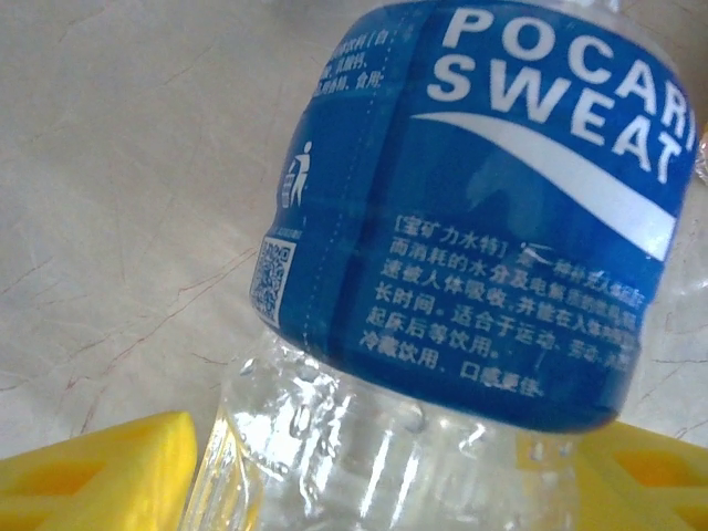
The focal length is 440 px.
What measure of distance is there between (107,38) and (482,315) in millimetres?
127

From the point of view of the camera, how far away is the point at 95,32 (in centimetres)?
11.9

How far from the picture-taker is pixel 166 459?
78 millimetres

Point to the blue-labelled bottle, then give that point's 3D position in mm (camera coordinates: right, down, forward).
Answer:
(476, 221), at (15, -5, 51)

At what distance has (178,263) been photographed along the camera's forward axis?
0.115 metres

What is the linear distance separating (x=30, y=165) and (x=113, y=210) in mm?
27

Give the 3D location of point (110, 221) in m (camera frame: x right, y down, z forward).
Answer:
(-0.064, -0.012, 0.117)

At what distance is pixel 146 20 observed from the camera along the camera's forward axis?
11.9 cm

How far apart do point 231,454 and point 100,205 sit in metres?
0.075

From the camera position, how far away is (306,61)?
0.116 m

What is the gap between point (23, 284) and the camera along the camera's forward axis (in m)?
0.117

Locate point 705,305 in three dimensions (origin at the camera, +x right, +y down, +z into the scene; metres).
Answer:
(0.090, 0.010, 0.109)

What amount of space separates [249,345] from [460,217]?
0.077 meters

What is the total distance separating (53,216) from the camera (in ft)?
0.385

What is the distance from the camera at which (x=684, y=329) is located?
0.356 feet
